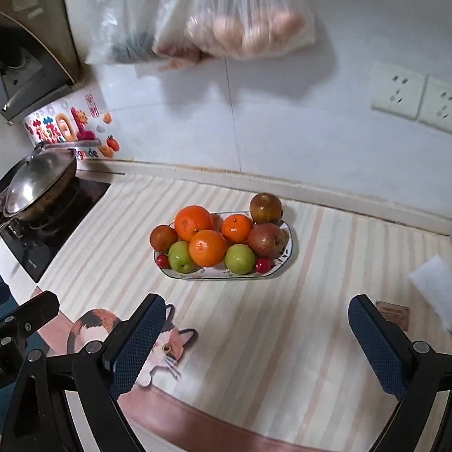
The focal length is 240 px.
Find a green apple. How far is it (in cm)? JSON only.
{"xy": [239, 256], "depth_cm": 39.6}
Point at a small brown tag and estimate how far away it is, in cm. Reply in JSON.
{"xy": [397, 314], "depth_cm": 35.9}
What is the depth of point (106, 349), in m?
0.070
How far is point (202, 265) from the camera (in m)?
0.403
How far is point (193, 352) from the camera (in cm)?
35.2
